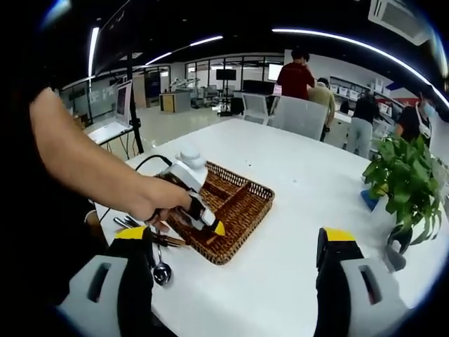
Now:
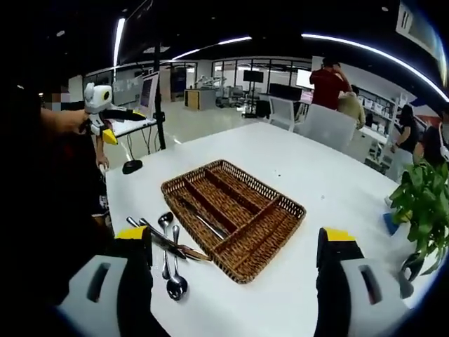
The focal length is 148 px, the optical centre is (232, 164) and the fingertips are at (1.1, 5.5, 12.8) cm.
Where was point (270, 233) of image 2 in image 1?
[243, 217]
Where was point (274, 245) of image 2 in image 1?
[247, 227]
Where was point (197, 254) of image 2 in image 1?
[177, 240]
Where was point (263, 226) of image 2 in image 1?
[235, 211]
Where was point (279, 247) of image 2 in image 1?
[252, 228]
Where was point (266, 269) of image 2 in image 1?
[242, 249]
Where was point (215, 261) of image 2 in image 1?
[193, 245]
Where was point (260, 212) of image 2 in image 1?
[230, 197]
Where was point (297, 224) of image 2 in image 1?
[266, 205]
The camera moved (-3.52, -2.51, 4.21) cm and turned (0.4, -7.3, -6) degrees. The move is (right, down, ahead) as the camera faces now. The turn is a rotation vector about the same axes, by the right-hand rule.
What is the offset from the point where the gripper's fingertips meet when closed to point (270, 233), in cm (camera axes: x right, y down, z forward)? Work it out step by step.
Match in image 1: (243, 217)
Lens distortion: too large to triangulate
Estimated depth ≈ 34.0 cm
Right of the camera ≈ 9.6 cm
Down from the camera ≈ 17.7 cm
Offset = (right, down, depth) - fingertips = (9.6, 17.7, 34.0) - (1.1, 5.5, 12.8) = (8.5, 12.2, 21.2) cm
If I closed now, would that point be between the fingertips? no
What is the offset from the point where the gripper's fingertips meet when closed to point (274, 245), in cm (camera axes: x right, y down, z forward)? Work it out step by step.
Match in image 1: (247, 227)
Lens distortion: too large to triangulate
Estimated depth ≈ 31.1 cm
Right of the camera ≈ 10.2 cm
Down from the camera ≈ 19.7 cm
Offset = (right, down, depth) - fingertips = (10.2, 19.7, 31.1) - (1.1, 5.5, 12.8) = (9.1, 14.2, 18.3) cm
If I closed now, would that point be between the fingertips? no
